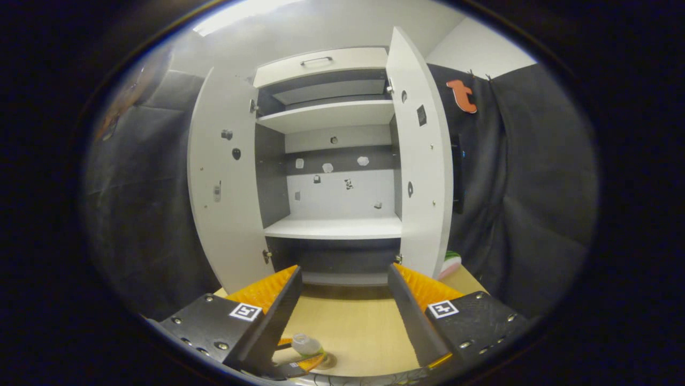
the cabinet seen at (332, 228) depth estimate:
640 mm
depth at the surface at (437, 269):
245 mm
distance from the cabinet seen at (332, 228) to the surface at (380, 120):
526 mm
